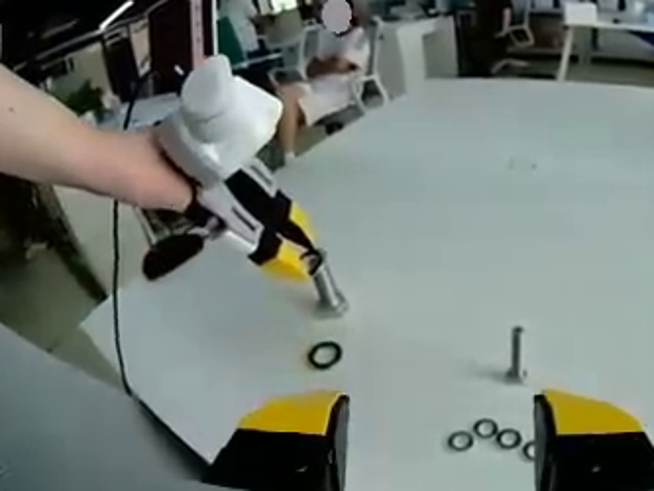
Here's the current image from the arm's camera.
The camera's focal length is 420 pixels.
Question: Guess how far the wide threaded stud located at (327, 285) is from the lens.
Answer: 416 millimeters

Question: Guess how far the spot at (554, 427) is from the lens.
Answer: 79 millimeters

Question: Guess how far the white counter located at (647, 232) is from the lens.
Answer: 383 millimeters

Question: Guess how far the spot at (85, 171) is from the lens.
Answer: 267 millimeters

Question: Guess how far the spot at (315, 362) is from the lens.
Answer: 384 millimeters

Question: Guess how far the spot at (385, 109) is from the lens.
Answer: 1043 millimeters

